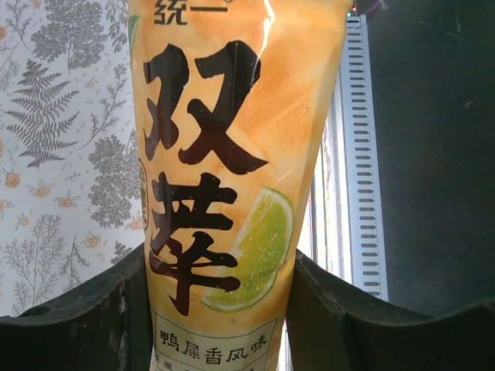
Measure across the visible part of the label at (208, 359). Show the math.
Real span ≈ 4.1 cm
Edges: (154, 355), (266, 364)
Span in the image = √((266 - 154)² + (364 - 355)²) = 112 px
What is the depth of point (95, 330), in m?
0.075
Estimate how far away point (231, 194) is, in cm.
8.5
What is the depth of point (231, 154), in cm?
8.1
